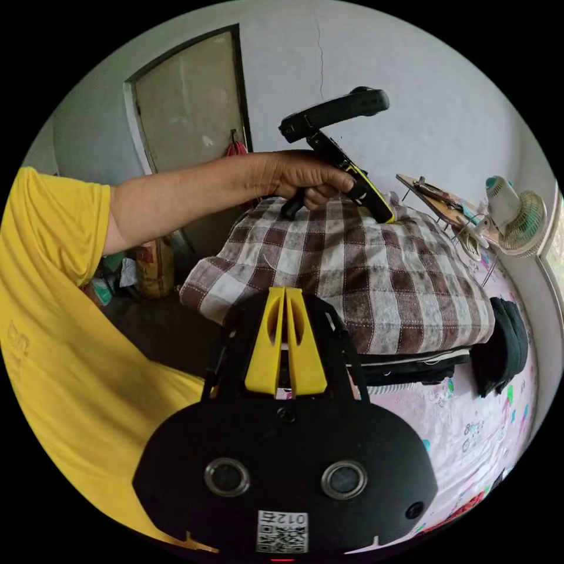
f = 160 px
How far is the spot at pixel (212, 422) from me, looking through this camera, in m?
0.040 meters
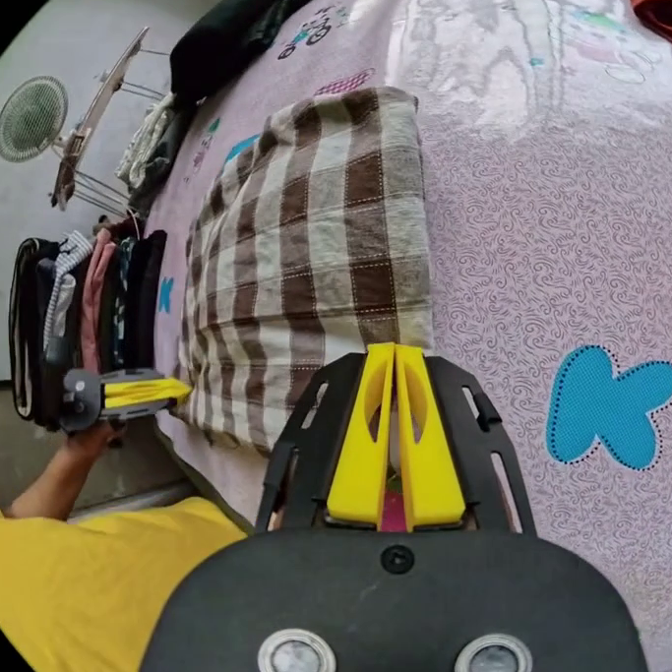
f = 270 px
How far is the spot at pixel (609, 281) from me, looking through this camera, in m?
0.106 meters
